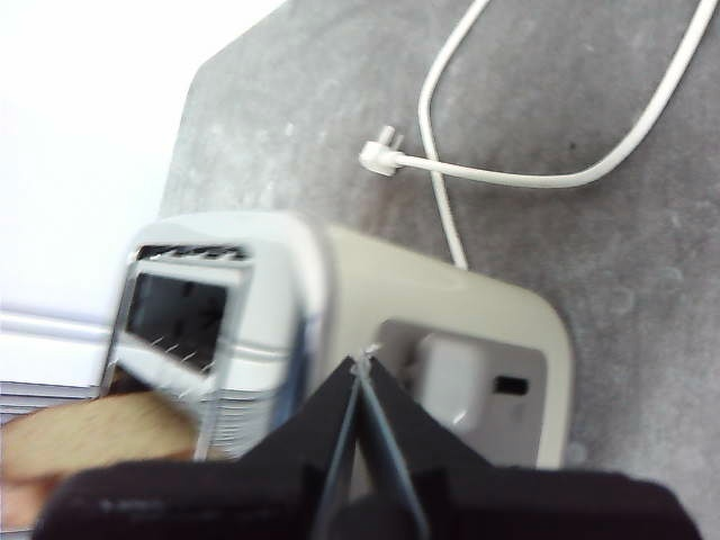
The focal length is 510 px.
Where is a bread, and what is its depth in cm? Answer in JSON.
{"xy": [65, 439], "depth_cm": 21.4}
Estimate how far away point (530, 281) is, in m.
0.311
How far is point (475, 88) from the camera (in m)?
0.384
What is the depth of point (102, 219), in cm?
103.5
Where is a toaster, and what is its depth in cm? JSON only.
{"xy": [245, 304], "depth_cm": 19.5}
